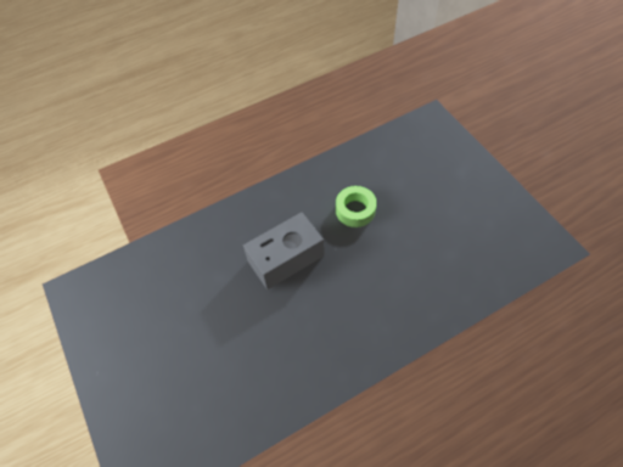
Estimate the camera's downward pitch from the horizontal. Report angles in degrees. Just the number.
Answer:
59
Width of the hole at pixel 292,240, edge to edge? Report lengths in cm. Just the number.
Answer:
2.4
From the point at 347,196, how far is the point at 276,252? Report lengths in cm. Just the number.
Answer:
13.2
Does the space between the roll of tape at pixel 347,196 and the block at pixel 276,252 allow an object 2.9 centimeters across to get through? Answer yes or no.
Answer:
Yes
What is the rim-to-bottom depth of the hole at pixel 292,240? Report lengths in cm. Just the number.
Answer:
0.6
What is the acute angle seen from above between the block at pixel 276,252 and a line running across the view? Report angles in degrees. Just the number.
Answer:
33
